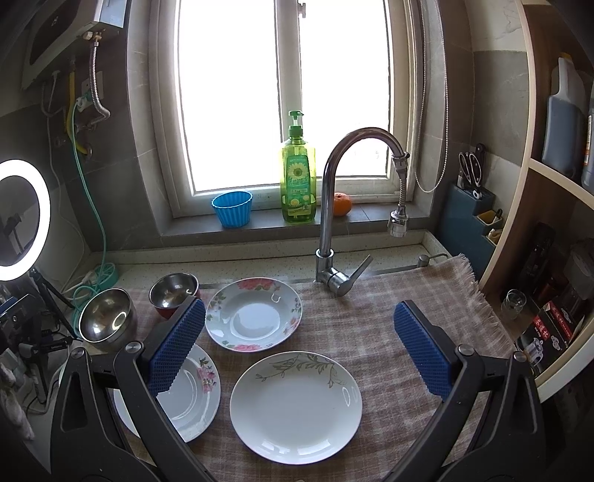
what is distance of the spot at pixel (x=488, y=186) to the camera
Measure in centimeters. 45.1 cm
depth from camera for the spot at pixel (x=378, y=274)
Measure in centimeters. 53.3 cm
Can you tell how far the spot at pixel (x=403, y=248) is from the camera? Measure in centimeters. 62.8 cm
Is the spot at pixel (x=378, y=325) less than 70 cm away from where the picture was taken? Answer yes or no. Yes
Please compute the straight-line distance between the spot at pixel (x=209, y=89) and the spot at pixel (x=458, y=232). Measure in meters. 0.793 m
